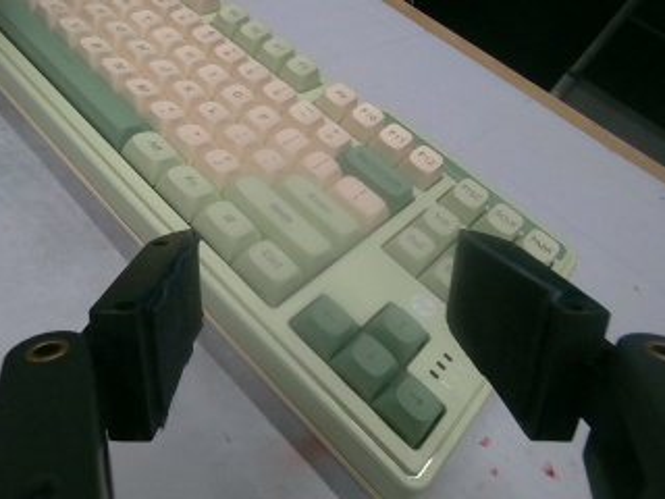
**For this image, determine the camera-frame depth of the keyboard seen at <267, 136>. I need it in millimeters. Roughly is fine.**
209 mm

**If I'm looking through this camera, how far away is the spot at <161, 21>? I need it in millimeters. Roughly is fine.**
237 mm

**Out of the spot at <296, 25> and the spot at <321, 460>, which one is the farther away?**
the spot at <296, 25>

